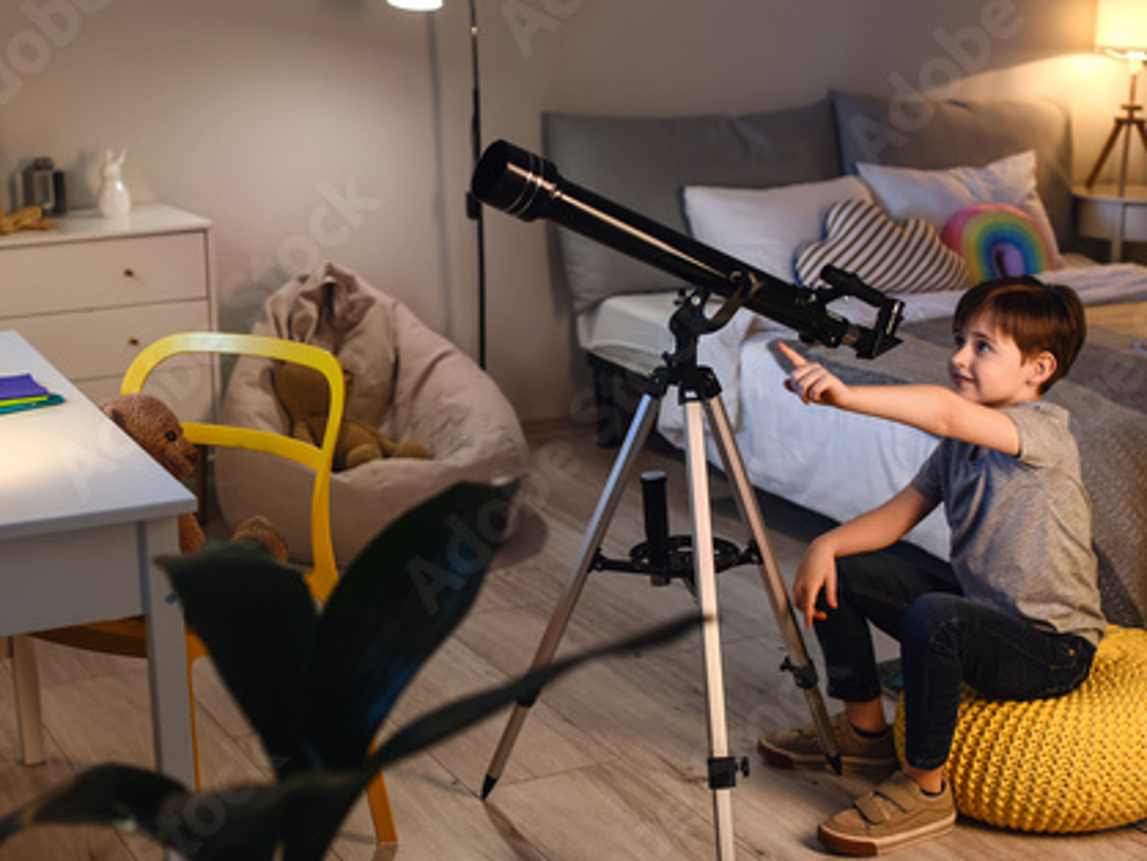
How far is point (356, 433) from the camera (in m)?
3.865
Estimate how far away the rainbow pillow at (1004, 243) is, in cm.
456.6
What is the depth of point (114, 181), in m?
3.824
